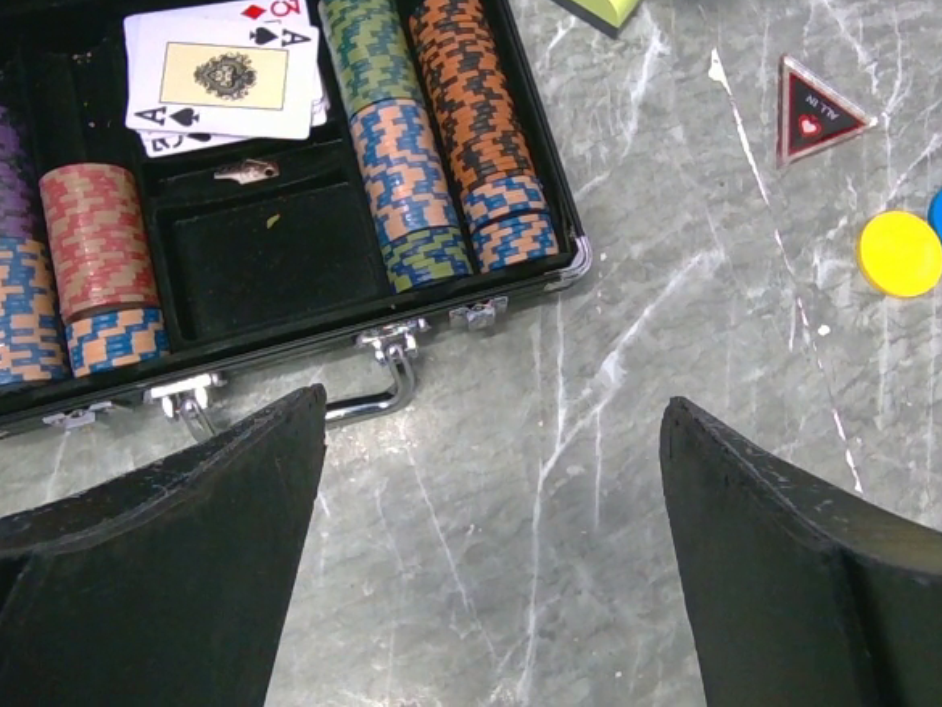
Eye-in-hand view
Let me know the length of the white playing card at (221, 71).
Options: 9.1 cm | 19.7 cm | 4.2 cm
9.1 cm
